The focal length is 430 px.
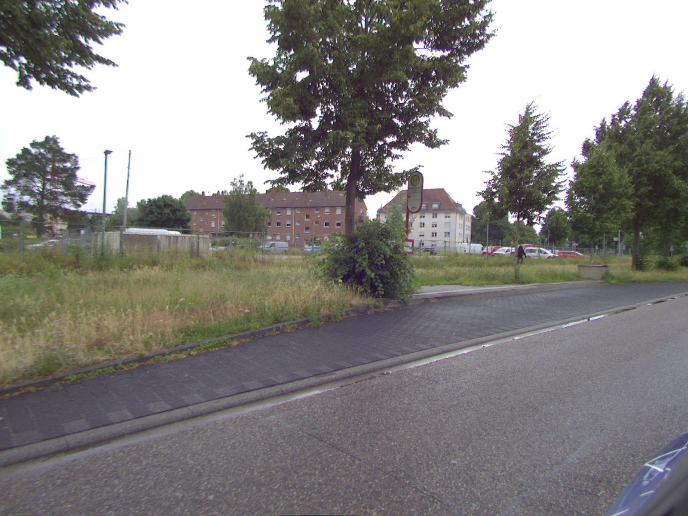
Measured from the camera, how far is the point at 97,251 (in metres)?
15.6

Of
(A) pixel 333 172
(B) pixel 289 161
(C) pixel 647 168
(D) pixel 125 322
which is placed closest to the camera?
(D) pixel 125 322

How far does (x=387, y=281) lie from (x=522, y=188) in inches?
428

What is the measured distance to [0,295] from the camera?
811cm

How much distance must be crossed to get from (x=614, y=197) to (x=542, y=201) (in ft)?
30.6

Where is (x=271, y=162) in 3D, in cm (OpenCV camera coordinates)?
(-170, -212, 975)

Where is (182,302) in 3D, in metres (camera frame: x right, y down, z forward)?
(-2.98, 0.80, 7.68)

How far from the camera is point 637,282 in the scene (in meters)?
22.3

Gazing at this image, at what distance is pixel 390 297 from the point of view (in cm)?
1061

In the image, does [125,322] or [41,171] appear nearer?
[125,322]

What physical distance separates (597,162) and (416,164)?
665 inches

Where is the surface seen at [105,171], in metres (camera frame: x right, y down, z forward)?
(-9.21, -3.20, 15.83)

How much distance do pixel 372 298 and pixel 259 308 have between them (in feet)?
9.69

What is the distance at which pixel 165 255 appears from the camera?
18242 millimetres

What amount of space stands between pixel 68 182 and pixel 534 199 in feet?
239

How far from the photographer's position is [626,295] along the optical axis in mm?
15968

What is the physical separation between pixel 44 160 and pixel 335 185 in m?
67.3

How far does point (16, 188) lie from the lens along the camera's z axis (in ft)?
214

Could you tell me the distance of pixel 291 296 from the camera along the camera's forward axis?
845 centimetres

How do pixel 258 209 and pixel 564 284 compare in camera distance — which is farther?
pixel 258 209

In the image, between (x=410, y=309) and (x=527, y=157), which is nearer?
(x=410, y=309)

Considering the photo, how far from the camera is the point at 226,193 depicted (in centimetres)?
7493

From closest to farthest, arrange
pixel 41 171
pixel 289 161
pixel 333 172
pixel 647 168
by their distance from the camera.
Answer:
1. pixel 289 161
2. pixel 333 172
3. pixel 647 168
4. pixel 41 171
